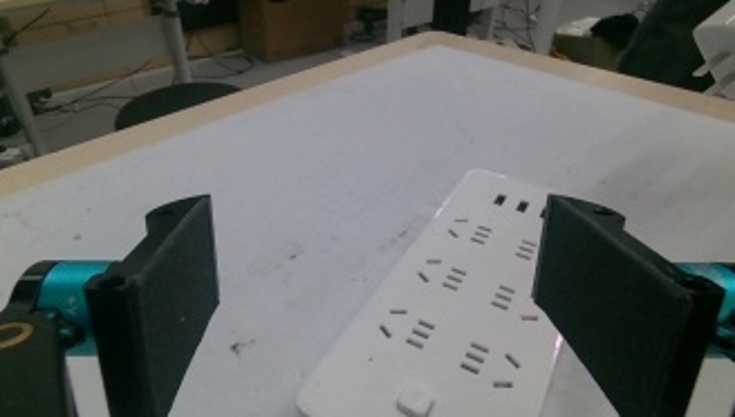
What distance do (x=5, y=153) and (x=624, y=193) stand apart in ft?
6.577

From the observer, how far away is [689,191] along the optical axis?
382 millimetres

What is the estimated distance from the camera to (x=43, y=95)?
2127 millimetres

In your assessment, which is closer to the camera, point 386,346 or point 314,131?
point 386,346

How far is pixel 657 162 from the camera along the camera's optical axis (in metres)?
0.420

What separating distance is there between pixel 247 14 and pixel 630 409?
2835 mm

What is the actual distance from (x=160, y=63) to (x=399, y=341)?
8.372ft

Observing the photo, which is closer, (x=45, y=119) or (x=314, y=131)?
(x=314, y=131)

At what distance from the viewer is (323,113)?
0.485m

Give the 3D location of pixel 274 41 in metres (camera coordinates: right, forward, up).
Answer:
(-0.502, 2.597, 0.893)

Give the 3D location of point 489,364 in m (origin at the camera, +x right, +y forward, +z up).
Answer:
(0.052, 0.209, -0.066)

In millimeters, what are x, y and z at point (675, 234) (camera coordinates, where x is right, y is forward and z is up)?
(205, 338, -17)

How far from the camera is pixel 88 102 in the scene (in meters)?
2.156

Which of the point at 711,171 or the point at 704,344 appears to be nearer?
the point at 704,344

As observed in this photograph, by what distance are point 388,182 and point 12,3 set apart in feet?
3.884

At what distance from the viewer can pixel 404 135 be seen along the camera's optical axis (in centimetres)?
44.8

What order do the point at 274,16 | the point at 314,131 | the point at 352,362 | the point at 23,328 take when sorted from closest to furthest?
the point at 23,328, the point at 352,362, the point at 314,131, the point at 274,16

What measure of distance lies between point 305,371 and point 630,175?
0.308m

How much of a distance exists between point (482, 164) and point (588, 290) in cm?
32.4

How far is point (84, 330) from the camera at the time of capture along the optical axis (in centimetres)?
7.2

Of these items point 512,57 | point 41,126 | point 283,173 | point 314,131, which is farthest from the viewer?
point 41,126

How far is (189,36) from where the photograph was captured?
2.558 metres

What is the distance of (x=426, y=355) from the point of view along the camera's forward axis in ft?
0.691
